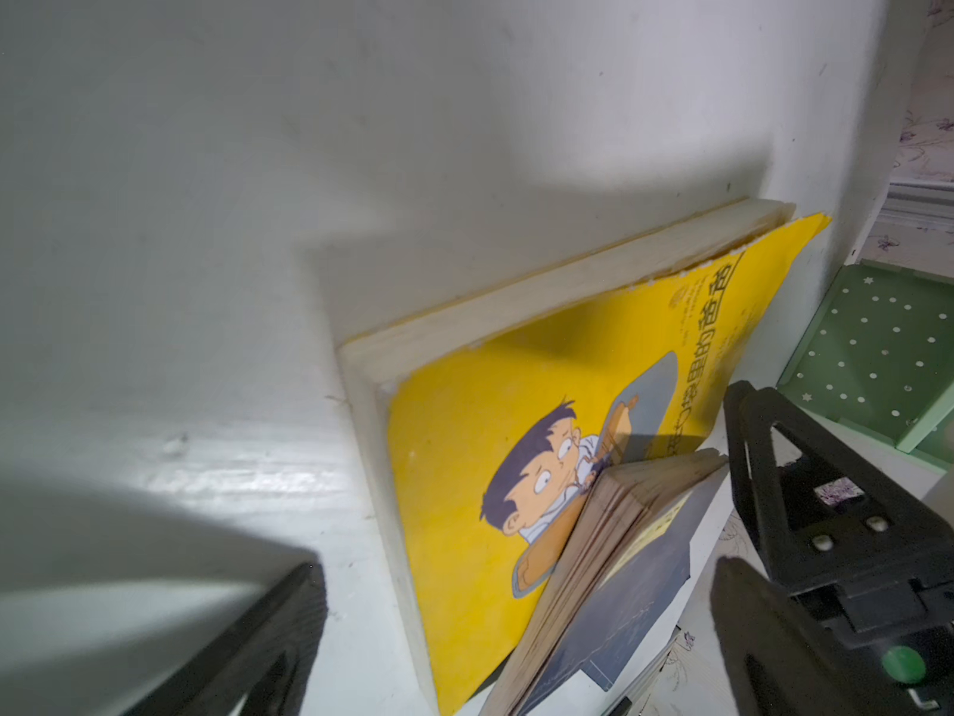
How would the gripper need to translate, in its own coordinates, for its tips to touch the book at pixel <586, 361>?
right: 1.8 centimeters, up: 3.5 centimeters, forward: 3.8 centimeters
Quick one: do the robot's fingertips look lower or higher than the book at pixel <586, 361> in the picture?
lower
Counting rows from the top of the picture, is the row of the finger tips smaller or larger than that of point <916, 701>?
smaller
